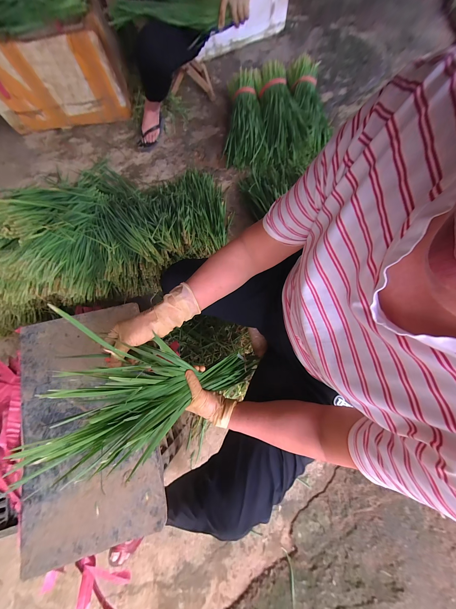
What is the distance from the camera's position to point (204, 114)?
1087 millimetres

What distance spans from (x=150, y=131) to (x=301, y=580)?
5.704ft

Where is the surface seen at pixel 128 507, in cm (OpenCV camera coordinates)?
(-18.9, 38.4, 39.5)

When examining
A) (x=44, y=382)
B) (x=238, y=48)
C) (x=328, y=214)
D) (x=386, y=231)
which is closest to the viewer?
(x=386, y=231)

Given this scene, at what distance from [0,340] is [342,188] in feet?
3.661

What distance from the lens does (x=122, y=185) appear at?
37.12 inches

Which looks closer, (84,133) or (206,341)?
(206,341)

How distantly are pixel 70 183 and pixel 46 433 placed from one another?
1.056 meters

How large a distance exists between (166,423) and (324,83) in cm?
166.7

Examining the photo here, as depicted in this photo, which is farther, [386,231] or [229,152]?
[229,152]

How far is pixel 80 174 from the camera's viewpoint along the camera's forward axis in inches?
38.41

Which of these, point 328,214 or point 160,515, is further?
point 160,515

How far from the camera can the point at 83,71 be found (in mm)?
868

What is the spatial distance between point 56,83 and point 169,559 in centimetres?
180.2

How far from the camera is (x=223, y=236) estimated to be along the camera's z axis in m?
0.868

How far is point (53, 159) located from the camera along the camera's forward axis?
997mm

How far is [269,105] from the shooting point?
0.965 metres

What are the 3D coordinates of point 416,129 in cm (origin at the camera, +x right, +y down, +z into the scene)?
(14.3, -13.2, 15.7)

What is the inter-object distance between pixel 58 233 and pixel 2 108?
1.009m

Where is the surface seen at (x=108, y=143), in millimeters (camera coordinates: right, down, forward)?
(-584, -787, 1018)

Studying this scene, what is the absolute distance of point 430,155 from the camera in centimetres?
15.8

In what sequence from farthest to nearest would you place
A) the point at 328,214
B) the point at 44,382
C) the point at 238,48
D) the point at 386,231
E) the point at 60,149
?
1. the point at 238,48
2. the point at 60,149
3. the point at 44,382
4. the point at 328,214
5. the point at 386,231

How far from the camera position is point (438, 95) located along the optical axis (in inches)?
5.76
